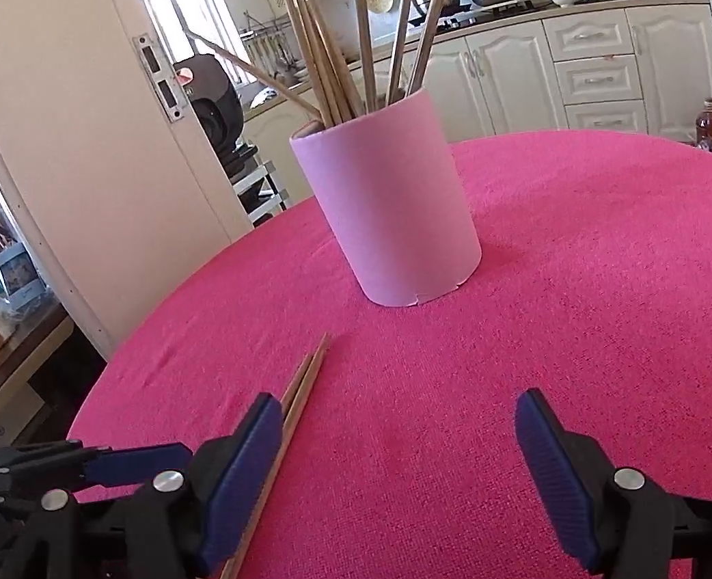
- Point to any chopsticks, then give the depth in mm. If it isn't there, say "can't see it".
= 294,400, 206mm
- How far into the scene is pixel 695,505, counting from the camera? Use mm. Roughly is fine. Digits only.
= 59
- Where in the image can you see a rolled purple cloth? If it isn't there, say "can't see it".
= can't see it
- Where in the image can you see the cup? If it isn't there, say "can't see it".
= 390,209
